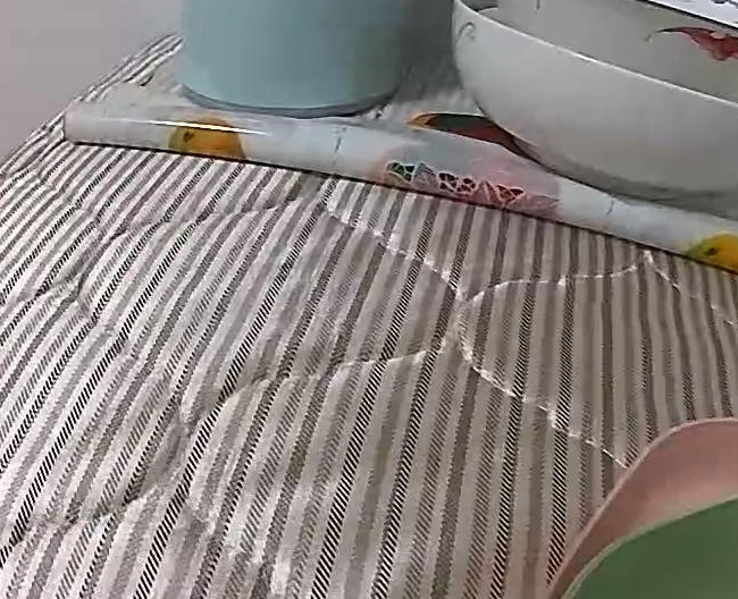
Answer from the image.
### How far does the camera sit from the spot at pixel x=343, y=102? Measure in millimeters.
Approx. 363 millimeters

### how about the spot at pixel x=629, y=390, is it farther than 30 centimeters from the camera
No

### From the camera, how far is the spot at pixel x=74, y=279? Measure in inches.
Approx. 10.3 inches

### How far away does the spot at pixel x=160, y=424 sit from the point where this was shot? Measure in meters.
Approx. 0.210 meters

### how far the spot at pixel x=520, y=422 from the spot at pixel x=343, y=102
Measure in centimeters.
Approx. 21.4 centimeters

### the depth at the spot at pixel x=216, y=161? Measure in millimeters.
Approx. 325 millimeters

